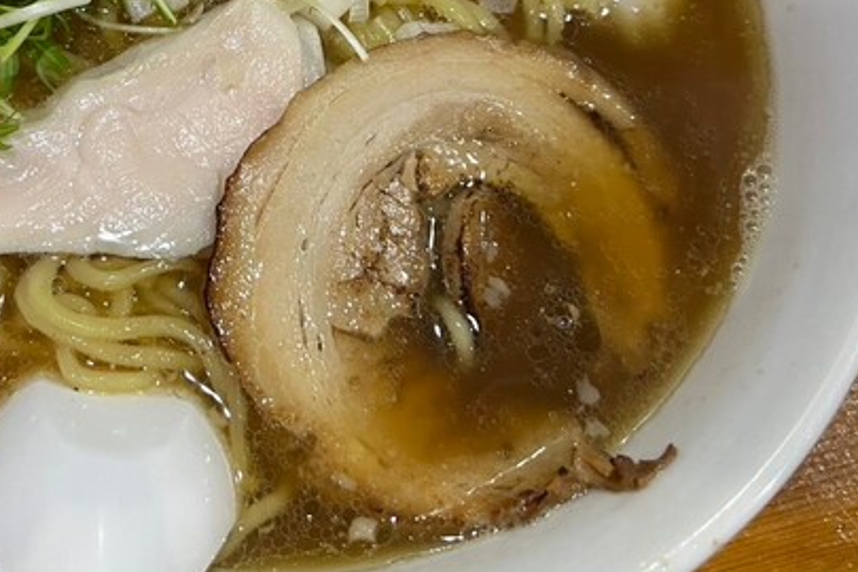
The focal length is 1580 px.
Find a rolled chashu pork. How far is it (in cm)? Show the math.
Position in the image: (420, 242)
Edge pixels: (323, 471), (543, 51)
Span in pixels = sqrt((543 - 323)^2 + (471 - 51)^2) = 474 px
True span ≈ 7.6 cm
Distance = focal length * true span / span in pixels = 1580 * 7.6 / 474 = 25.3 cm
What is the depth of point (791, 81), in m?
0.264
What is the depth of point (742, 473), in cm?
22.7
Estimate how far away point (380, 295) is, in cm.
25.3
